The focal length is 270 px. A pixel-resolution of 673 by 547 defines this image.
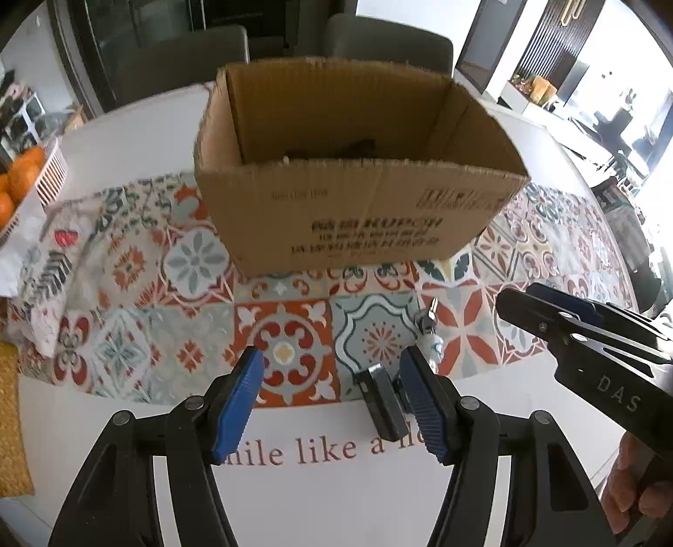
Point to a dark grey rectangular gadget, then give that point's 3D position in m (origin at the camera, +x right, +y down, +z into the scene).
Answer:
(381,401), at (0.037, 0.105, 0.201)

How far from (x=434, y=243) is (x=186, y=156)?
0.354m

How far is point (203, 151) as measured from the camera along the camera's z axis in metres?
0.132

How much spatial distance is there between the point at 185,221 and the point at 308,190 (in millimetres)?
207

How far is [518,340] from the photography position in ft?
0.875

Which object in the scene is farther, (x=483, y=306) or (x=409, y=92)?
(x=483, y=306)

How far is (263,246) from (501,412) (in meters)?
0.301

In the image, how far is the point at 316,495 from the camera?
184 mm

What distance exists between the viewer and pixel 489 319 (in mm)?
273

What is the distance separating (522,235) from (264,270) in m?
0.366

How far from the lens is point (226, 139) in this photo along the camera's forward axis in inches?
7.84

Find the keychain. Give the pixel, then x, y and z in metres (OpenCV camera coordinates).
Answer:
(429,335), at (0.087, 0.058, 0.237)

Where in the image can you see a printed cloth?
[50,265]

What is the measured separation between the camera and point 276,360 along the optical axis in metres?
0.232

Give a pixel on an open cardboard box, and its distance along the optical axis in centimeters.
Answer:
(357, 222), 19.4 centimeters

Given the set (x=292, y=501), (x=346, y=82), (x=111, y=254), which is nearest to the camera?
(x=292, y=501)

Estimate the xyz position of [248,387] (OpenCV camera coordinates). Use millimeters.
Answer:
(-34, 43, 93)

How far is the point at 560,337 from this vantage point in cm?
9.0

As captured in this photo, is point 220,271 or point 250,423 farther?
point 220,271

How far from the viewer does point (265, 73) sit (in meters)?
0.190

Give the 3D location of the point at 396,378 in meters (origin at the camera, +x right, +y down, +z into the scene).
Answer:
(0.057, 0.099, 0.237)

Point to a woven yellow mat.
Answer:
(2,414)
